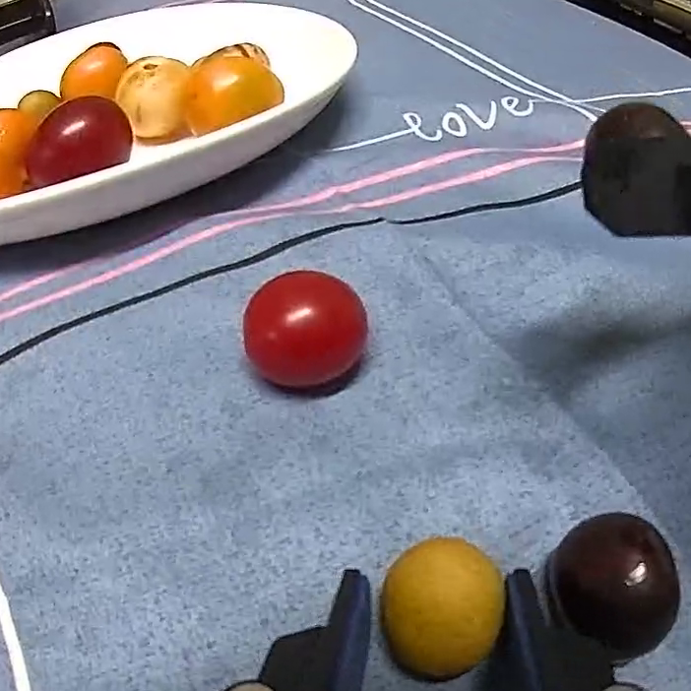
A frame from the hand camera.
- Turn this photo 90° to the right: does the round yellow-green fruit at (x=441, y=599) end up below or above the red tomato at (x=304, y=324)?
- Below.
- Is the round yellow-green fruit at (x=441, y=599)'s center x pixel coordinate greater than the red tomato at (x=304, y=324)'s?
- Yes.
